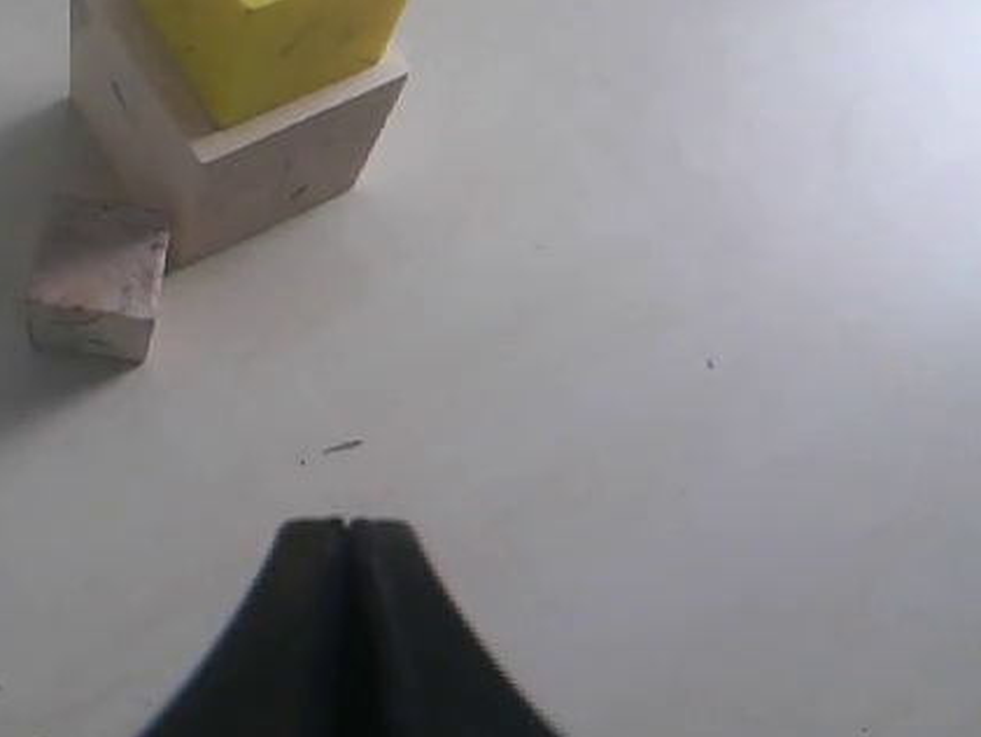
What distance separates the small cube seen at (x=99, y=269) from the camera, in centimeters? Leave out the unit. 35.8
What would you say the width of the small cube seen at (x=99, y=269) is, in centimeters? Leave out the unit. 3.8
